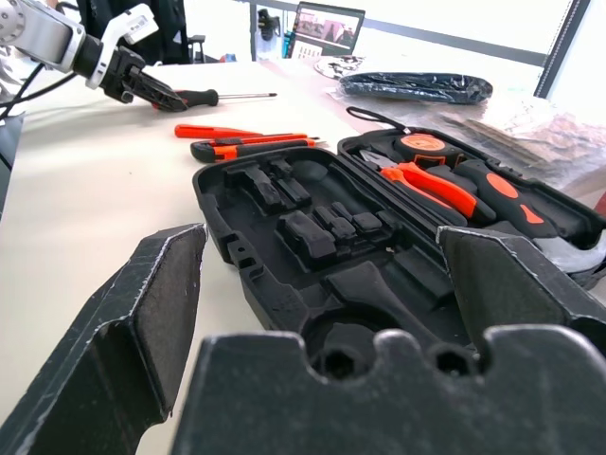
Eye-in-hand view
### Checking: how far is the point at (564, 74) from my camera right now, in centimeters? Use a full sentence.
The depth of the point at (564, 74) is 82.6 centimeters.

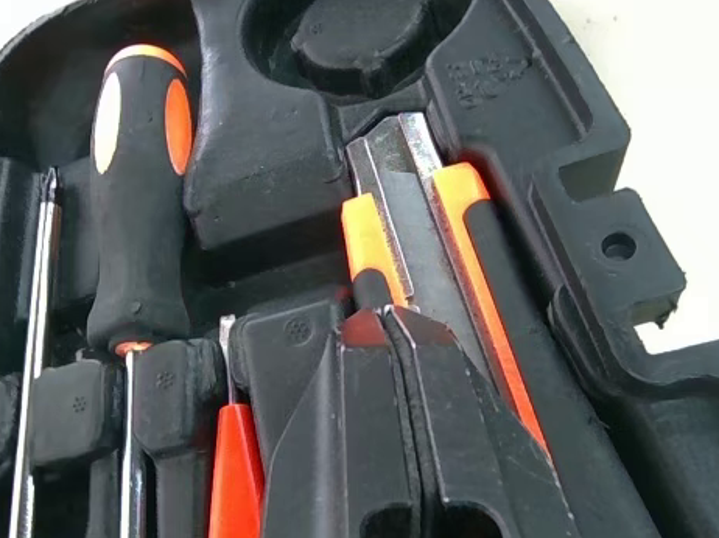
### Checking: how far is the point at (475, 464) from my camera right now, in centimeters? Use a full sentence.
The depth of the point at (475, 464) is 6.1 centimeters.

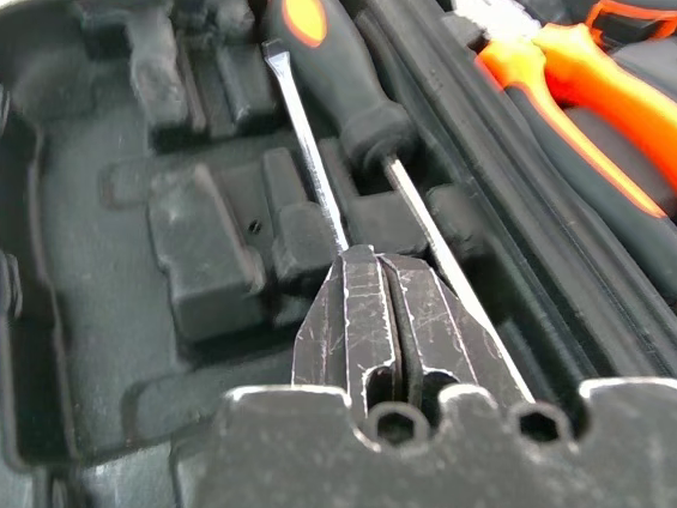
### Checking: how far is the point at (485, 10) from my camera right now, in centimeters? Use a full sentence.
The depth of the point at (485, 10) is 17.9 centimeters.

